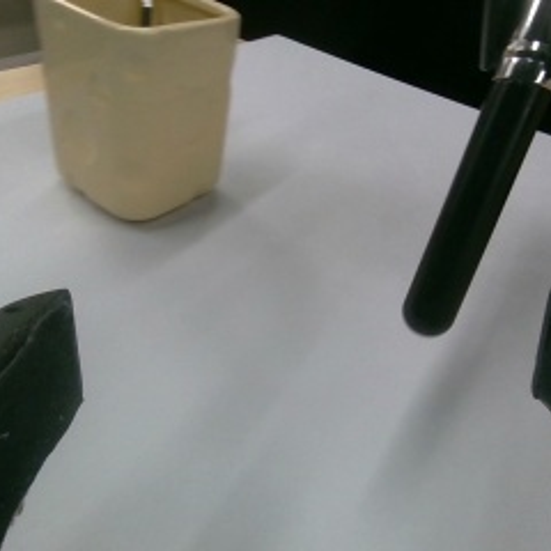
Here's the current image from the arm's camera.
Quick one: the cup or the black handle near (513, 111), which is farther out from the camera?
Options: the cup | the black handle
the cup
